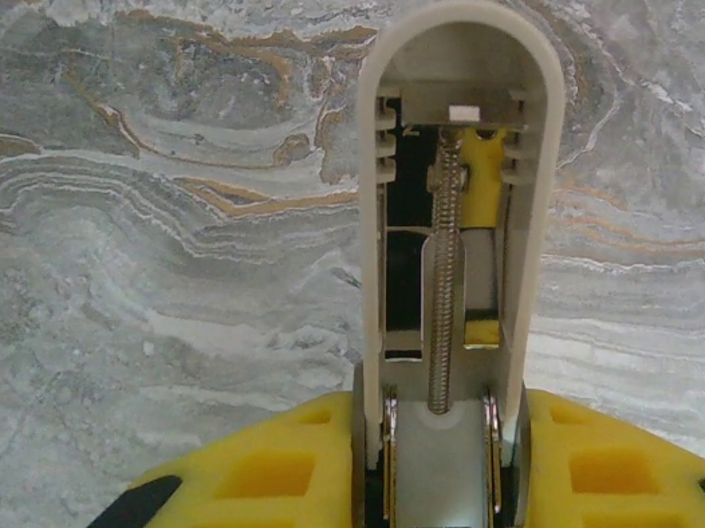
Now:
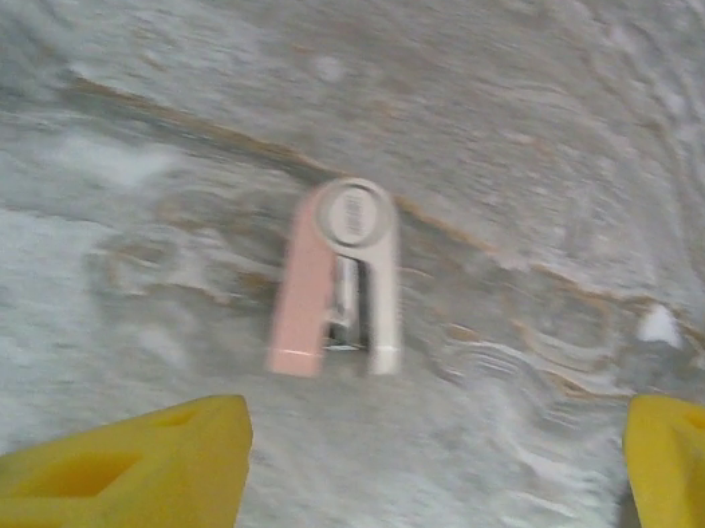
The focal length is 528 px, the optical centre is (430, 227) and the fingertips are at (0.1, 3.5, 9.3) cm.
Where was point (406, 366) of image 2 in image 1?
out of view
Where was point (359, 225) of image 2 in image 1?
out of view
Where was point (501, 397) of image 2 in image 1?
[102, 235]
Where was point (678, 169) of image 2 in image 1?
out of view
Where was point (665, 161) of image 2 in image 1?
out of view
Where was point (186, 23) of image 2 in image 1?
out of view
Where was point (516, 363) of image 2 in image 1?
[118, 176]
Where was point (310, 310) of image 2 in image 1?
out of view
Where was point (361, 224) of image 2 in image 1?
out of view
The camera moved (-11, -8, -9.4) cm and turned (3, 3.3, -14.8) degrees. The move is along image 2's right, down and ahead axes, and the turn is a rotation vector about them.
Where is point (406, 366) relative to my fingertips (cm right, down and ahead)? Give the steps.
Same point in image 1: out of view, so can't triangulate
Depth ≈ 19.9 cm
Right of the camera = (x - centre x) · depth / focal length = (406 - 430) · 19.9 / 528 = -0.9 cm
Down from the camera = (y - centre y) · depth / focal length = (366 - 227) · 19.9 / 528 = 5.2 cm
Offset = (right, down, depth) - fingertips = (-0.9, 5.2, 19.9) - (0.1, 3.5, 9.3) = (-1.0, 1.7, 10.6) cm
Between the fingers? no
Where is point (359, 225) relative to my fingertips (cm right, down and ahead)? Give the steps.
Same point in image 1: out of view, so can't triangulate
Depth ≈ 17.2 cm
Right of the camera = (x - centre x) · depth / focal length = (359 - 430) · 17.2 / 528 = -2.3 cm
Down from the camera = (y - centre y) · depth / focal length = (225 - 227) · 17.2 / 528 = -0.1 cm
Offset = (right, down, depth) - fingertips = (-2.3, -0.1, 17.2) - (0.1, 3.5, 9.3) = (-2.4, -3.6, 7.9) cm
Between the fingers? no
